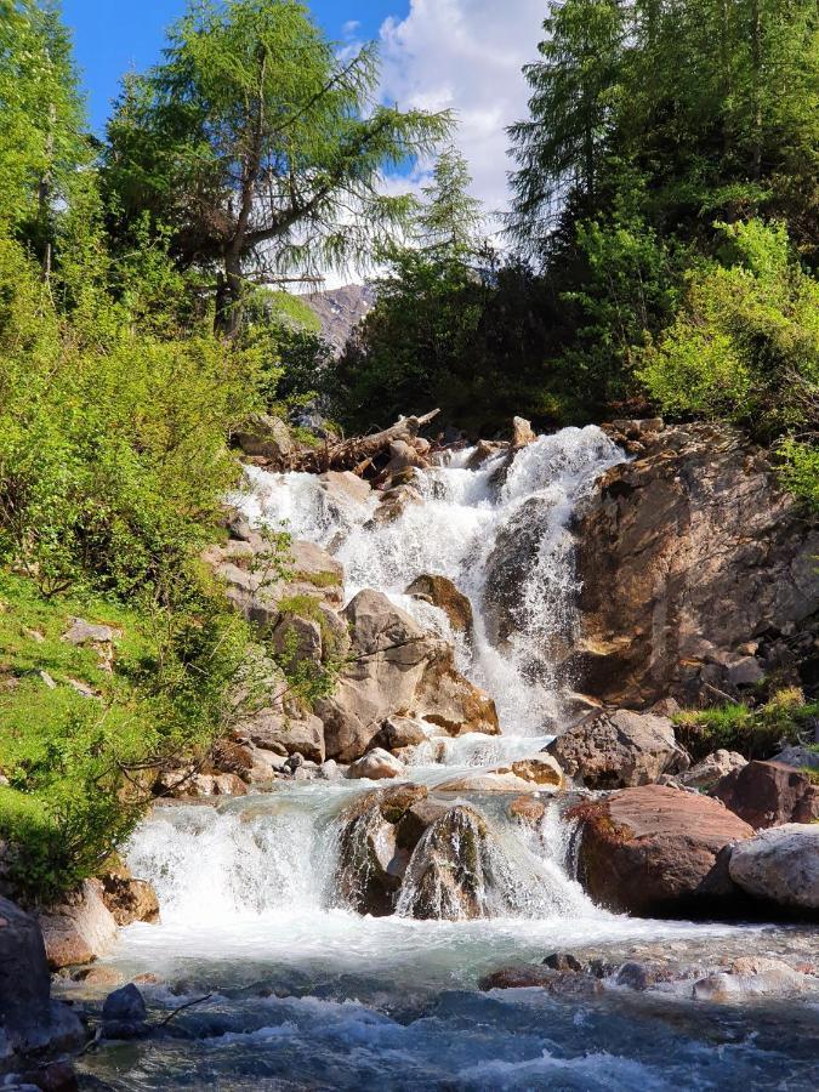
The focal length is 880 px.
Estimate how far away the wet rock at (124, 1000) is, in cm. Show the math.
Opposite edges: (101, 1008), (146, 1008)
True size ≈ 29.3 cm
Apparent size = 146 - 101 = 45 px
Depth = focal length × true size / apparent size = 880 × 29.3 / 45 = 573.0 cm
